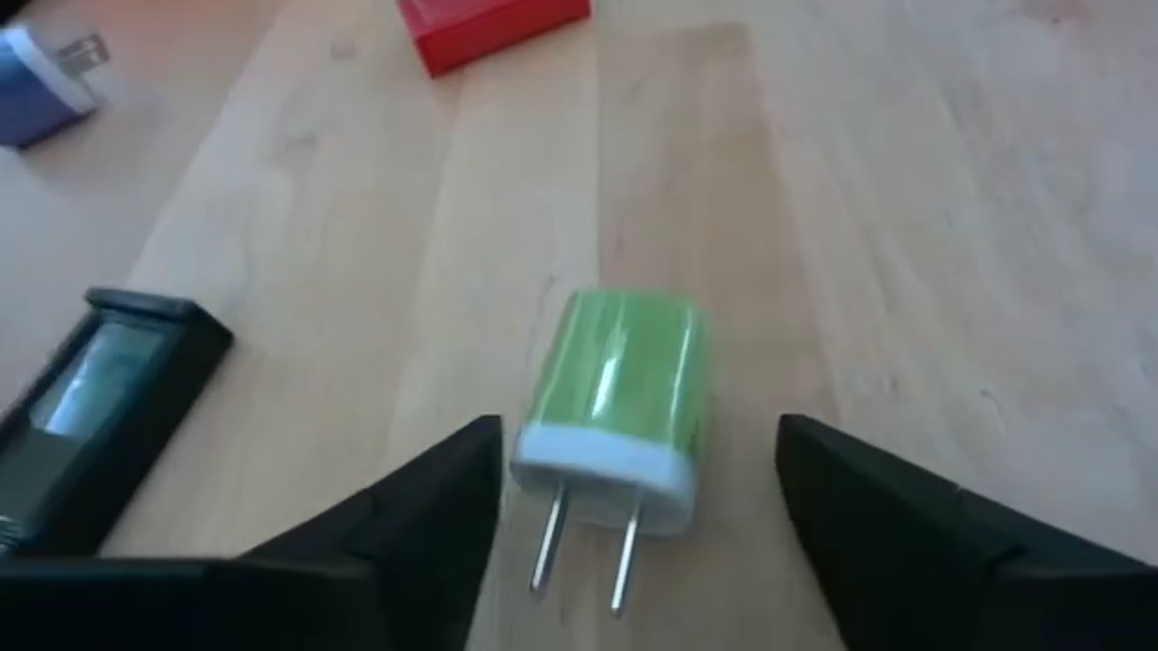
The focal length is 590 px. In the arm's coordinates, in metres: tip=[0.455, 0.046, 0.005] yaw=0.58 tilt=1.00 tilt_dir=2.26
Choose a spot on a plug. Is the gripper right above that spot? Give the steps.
Plug: at (616, 407)
Spot straight below the gripper: (637, 434)
Offset right in the image: about -0.001 m
Offset up in the image: about -0.005 m (as if seen from straight overhead; perspective puts the point's pixel above the landing spot)
Image right, in the arm's axes = (cos(yaw), sin(yaw)) = (cos(0.58), sin(0.58)) = (0.836, 0.548)
Image up, in the arm's axes = (-sin(yaw), cos(yaw)) = (-0.548, 0.836)
Move = offset right * image right + offset up * image up = -0.001 * (0.836, 0.548) + (-0.005) * (-0.548, 0.836) = (0.002, -0.005) m
New position = tip + move = (0.455, 0.046) + (0.002, -0.005) = (0.457, 0.041) m
Length of the move = sqrt(0.002^2 + (-0.005)^2) = 0.005 m
Lined up (within 0.02 m)? 0.005 < 0.02, so yes
